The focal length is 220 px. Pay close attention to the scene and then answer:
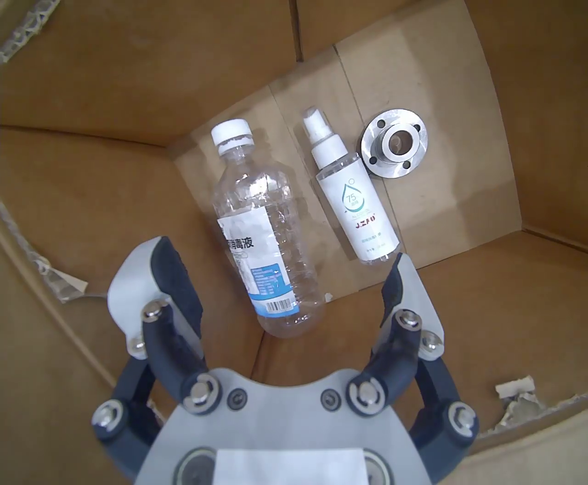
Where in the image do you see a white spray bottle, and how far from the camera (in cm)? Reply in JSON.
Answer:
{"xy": [349, 183], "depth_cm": 17.6}

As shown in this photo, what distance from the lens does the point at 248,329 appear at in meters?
0.230

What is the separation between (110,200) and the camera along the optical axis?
5.41 inches

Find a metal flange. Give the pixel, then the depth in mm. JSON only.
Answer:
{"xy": [394, 143], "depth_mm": 185}

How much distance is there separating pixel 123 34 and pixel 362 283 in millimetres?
251

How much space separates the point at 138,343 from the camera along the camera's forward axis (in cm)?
7.4

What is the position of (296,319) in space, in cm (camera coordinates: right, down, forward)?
(0.9, 6.5, 18.7)

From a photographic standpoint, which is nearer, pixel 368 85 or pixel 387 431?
pixel 387 431

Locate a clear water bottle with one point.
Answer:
(261,230)

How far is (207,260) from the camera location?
0.212 m

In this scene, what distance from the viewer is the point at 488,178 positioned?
191 millimetres

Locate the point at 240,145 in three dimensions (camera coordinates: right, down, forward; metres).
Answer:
(-0.034, -0.073, 0.162)

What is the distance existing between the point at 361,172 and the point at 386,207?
2.20 inches

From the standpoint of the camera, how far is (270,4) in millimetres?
108

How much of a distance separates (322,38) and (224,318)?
0.809 ft

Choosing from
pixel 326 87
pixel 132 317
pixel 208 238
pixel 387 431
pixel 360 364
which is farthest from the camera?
pixel 208 238

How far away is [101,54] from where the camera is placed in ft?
0.272

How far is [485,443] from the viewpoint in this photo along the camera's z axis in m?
0.086

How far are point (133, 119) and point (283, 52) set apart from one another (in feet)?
0.380

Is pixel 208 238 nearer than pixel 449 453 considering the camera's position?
No
